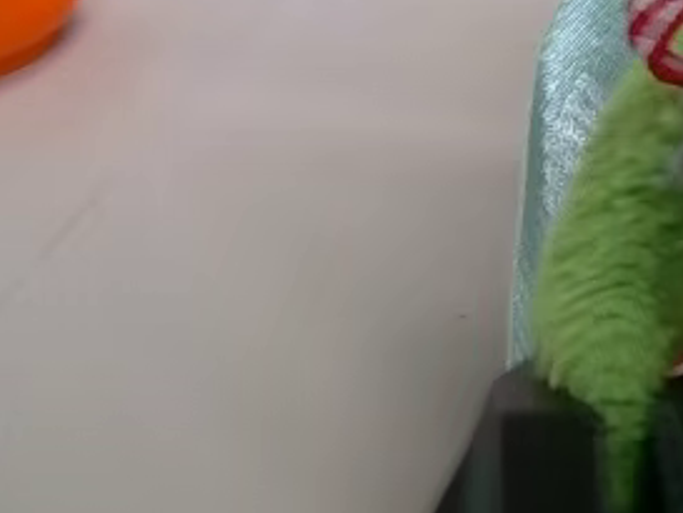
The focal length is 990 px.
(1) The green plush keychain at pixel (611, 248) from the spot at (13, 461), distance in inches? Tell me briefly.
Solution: Somewhere around 8.6 inches.
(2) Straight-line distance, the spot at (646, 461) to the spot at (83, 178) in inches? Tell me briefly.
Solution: That's roughly 12.4 inches.
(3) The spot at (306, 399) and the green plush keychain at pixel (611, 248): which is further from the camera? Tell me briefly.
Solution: The spot at (306, 399) is further away.
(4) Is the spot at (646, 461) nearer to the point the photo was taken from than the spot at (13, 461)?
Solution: yes
